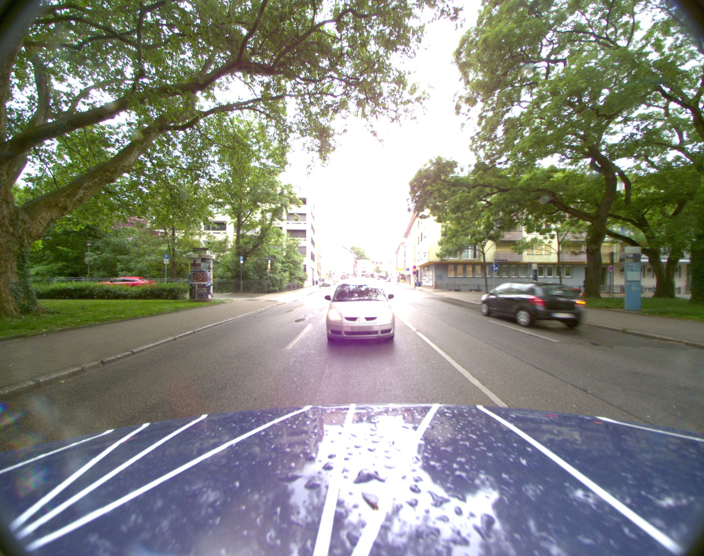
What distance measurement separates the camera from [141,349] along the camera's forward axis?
5929mm

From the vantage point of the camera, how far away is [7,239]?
22.5ft

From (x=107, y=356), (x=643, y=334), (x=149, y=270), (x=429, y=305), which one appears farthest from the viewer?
(x=149, y=270)

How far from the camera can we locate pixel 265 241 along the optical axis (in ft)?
85.0

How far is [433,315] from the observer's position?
10798 millimetres

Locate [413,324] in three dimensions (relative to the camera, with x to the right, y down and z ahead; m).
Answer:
(2.15, 1.55, 8.86)

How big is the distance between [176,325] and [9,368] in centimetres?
415

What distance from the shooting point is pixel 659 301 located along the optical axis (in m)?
12.7

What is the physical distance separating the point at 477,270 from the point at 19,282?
127 ft

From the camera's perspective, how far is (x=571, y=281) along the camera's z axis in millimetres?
35109

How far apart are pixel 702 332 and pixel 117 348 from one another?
53.0 ft

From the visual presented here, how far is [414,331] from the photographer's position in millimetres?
7587

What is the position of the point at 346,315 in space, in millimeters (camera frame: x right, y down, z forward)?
(-160, 818, 5762)

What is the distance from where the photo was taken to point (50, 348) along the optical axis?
18.8 feet

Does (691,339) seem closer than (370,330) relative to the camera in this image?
No

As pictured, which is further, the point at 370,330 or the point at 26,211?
the point at 26,211

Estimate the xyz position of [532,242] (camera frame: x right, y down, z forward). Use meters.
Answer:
(21.91, -4.69, 30.21)

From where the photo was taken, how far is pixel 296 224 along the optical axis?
46.0m

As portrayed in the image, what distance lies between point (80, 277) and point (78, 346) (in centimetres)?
3000

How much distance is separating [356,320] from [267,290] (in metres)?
20.3

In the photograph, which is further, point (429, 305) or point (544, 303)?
point (429, 305)

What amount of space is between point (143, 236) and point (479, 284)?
41888mm

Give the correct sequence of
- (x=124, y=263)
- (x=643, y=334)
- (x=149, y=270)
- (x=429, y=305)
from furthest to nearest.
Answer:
(x=149, y=270) → (x=124, y=263) → (x=429, y=305) → (x=643, y=334)
